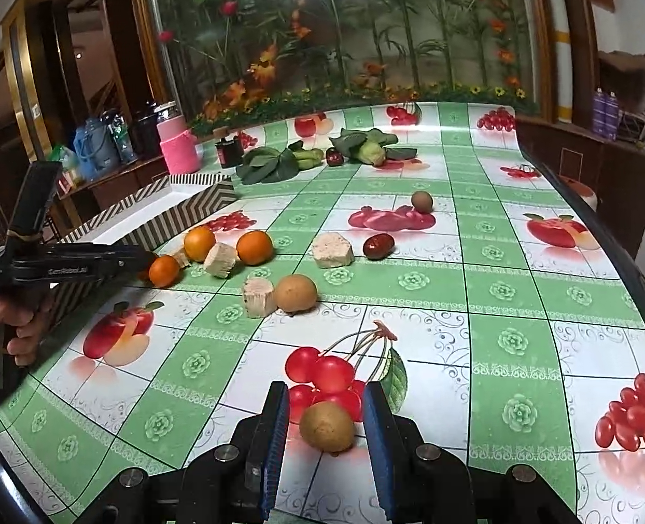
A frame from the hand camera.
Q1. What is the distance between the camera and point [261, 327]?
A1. 21 cm.

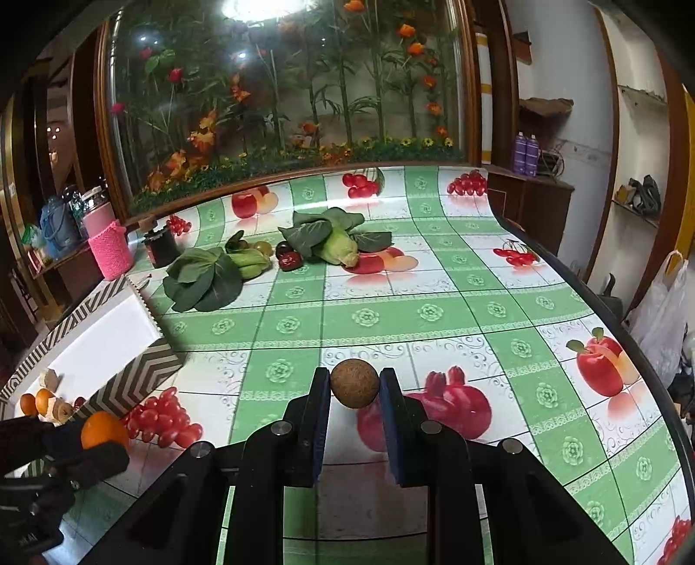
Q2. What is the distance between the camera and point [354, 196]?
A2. 43 cm.

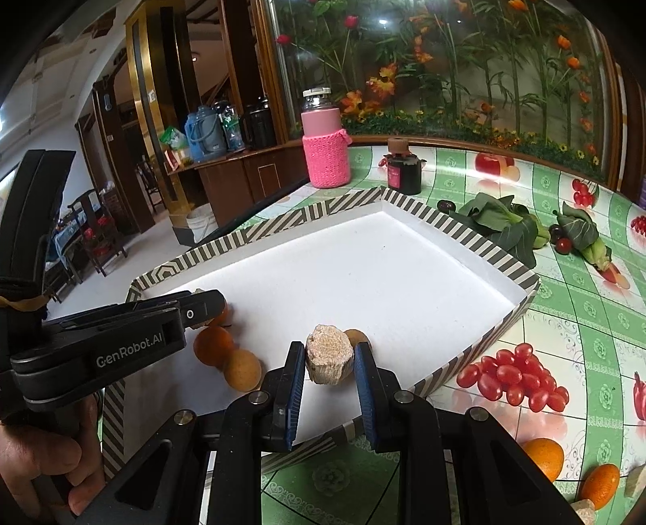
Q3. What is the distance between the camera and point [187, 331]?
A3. 20 cm.

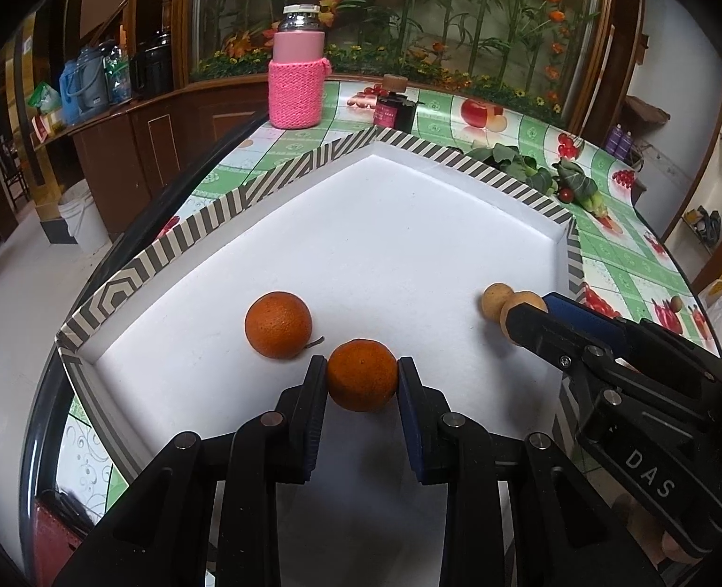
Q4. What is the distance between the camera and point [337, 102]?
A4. 42 cm.

